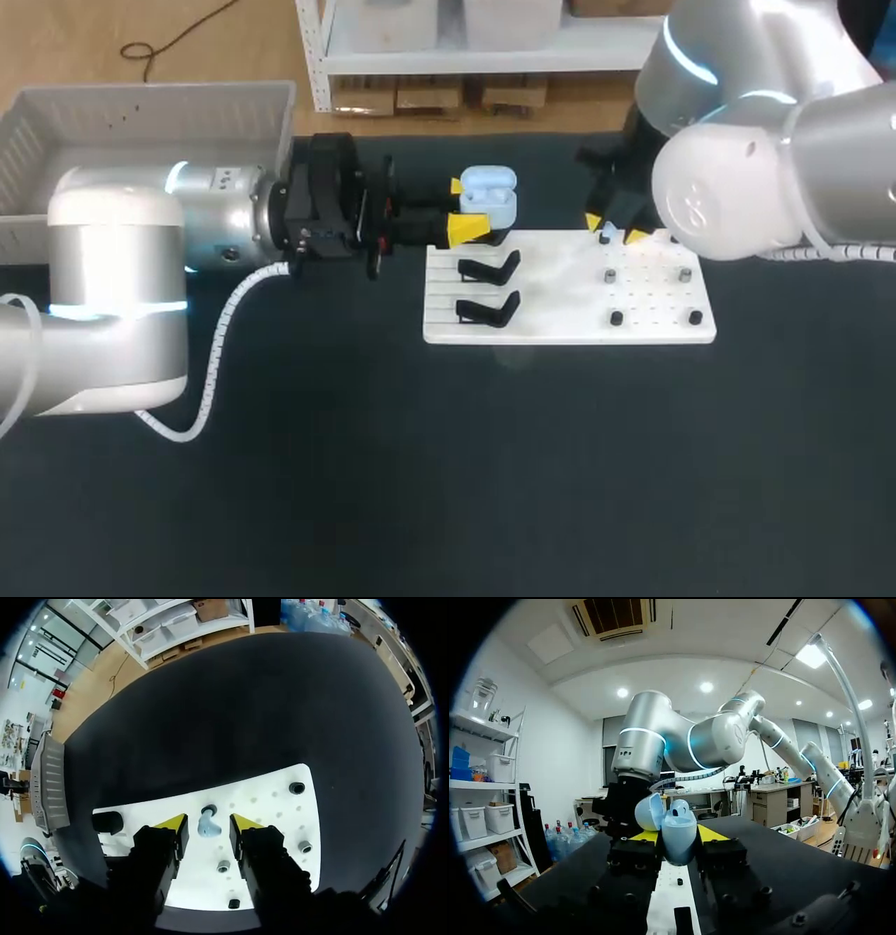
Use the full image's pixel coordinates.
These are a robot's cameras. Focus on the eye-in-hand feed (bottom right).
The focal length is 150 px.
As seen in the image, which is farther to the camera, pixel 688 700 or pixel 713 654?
pixel 688 700

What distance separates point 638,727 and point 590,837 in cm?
167.9

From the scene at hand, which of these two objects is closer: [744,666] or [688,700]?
[744,666]

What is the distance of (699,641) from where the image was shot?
131.7 centimetres

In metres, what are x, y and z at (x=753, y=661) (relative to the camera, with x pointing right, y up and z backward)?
(1.168, 1.562, -1.555)

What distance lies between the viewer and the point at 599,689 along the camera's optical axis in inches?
77.49

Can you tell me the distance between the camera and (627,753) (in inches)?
9.71

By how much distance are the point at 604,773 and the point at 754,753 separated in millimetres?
3356

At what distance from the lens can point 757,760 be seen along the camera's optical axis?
2.95 meters

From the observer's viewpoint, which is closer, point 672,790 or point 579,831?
point 579,831

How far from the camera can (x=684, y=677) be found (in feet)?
6.46

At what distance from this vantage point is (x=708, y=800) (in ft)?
9.07

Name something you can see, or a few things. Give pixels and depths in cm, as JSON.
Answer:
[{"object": "earbud case", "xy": [679, 838], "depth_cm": 9.5}]

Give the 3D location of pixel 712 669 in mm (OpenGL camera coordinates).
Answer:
(551, 1405, -1751)

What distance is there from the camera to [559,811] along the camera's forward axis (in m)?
1.76

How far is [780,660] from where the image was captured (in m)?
1.36

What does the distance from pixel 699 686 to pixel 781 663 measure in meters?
1.50

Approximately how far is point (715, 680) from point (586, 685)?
6.658 feet
